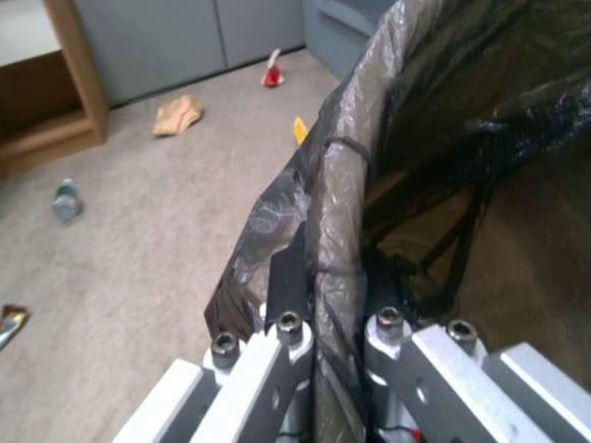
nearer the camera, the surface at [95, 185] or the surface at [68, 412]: the surface at [68, 412]
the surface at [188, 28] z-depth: 58.5 inches
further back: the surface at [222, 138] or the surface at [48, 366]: the surface at [222, 138]
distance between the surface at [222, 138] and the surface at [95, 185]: 16.8 inches
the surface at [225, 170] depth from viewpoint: 40.3 inches
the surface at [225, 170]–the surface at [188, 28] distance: 29.4 inches
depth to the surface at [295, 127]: 41.0 inches
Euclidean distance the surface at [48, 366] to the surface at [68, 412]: 4.8 inches
